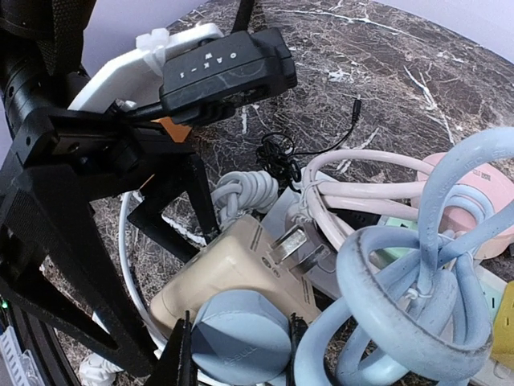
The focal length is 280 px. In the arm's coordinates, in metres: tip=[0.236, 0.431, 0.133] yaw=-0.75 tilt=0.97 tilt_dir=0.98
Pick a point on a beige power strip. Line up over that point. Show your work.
Beige power strip: pixel (243, 259)
Where the gripper would land: (250, 333)
Error right in the image: about 0.000 m
Error up in the image: about 0.027 m
Image right, in the arm's axes = (cos(yaw), sin(yaw)) = (cos(-0.75), sin(-0.75)) = (0.732, -0.682)
Image up, in the arm's axes = (-sin(yaw), cos(yaw)) = (0.682, 0.732)
Move = error right * image right + error up * image up = 0.000 * (0.732, -0.682) + 0.027 * (0.682, 0.732) = (0.018, 0.020) m
New position = tip + move = (0.236, 0.431) + (0.018, 0.020) = (0.254, 0.451) m
Length of the move = sqrt(0.018^2 + 0.020^2) = 0.027 m
Lined up before moving (within 0.02 m)? 0.027 >= 0.02, so no
